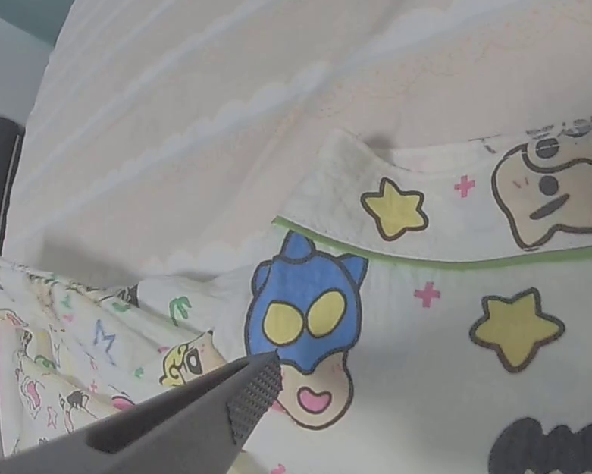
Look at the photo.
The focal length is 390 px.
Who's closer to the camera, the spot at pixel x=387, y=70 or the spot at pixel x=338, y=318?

the spot at pixel x=338, y=318

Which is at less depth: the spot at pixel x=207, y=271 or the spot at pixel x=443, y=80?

the spot at pixel x=443, y=80

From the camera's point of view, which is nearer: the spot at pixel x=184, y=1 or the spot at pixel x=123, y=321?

the spot at pixel x=123, y=321

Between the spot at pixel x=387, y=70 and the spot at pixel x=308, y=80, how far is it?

0.045 m

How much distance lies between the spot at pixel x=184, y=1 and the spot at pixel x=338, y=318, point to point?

0.305 m

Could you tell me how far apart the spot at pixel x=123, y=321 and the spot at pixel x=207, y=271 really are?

0.053 m

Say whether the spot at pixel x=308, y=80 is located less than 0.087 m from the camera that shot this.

nope

